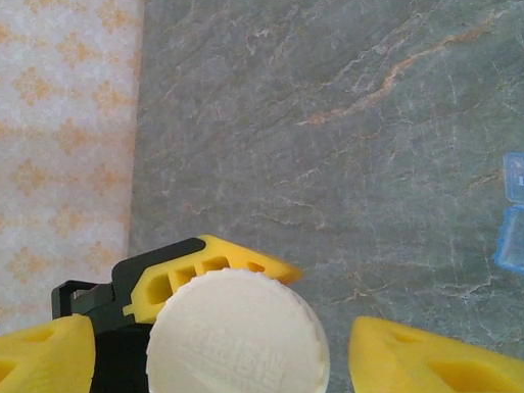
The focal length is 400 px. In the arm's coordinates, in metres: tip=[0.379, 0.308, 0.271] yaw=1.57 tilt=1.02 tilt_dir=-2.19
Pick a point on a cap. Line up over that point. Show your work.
Cap: pixel (237, 353)
Going straight down, the gripper lands at: (222, 336)
Offset right in the image ≈ 0.005 m
Offset up in the image ≈ -0.002 m
Image right, in the arm's axes = (cos(yaw), sin(yaw)) = (cos(1.57), sin(1.57)) = (0.001, 1.000)
Image up, in the arm's axes = (-sin(yaw), cos(yaw)) = (-1.000, 0.001)
Move = offset right · image right + offset up · image up = 0.005 · (0.001, 1.000) + (-0.002) · (-1.000, 0.001) = (0.002, 0.005) m
Goal = tip + move = (0.379, 0.308) + (0.002, 0.005) = (0.381, 0.313) m
Distance to move = √(0.002² + 0.005²) = 0.005 m
Lined up before moving (within 0.02 m)? 0.005 < 0.02, so yes
